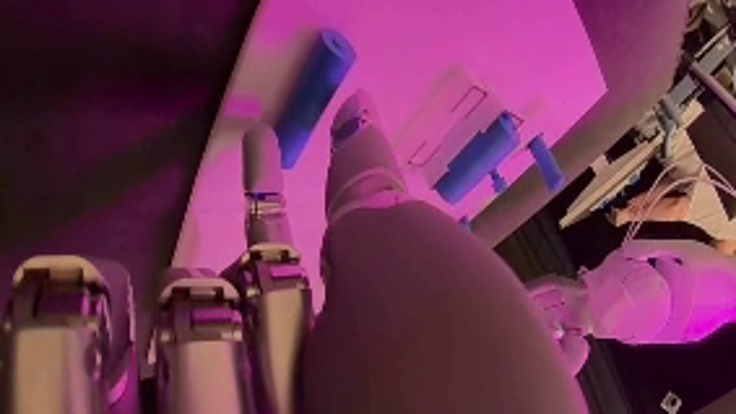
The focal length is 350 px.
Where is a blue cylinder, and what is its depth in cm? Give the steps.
Position in the image: (498, 141)
Edge pixels: (442, 195), (513, 123)
Size in the image = √((513 − 442)² + (195 − 123)²) = 101 px
True size ≈ 6.1 cm
Distance from the camera = focal length × true size ÷ size in the image = 350 × 6.1 ÷ 101 = 21.1 cm
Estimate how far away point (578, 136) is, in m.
0.399
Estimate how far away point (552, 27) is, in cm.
17.5
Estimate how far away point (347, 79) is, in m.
0.145
